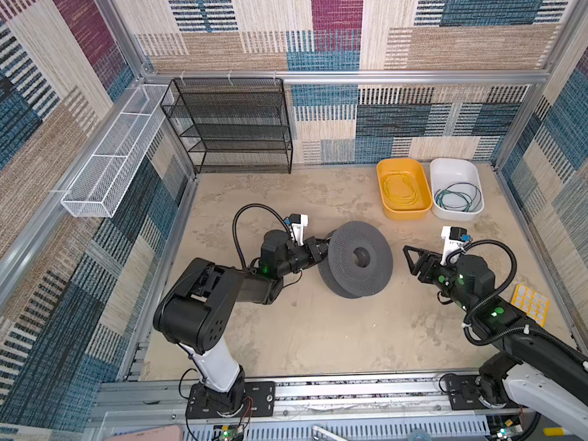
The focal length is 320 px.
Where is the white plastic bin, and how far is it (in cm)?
(457, 185), 114.1 cm
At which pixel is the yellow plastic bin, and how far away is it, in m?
(404, 189), 1.150 m
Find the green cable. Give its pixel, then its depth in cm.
(458, 197), 113.1 cm
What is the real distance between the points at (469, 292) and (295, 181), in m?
0.749
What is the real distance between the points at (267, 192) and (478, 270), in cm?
77.0
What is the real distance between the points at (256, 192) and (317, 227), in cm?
27.7
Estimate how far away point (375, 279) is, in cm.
86.4
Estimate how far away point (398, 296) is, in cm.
91.5
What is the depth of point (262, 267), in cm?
75.4
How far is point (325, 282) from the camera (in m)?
0.844
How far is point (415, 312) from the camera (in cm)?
87.7
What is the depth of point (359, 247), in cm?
86.4
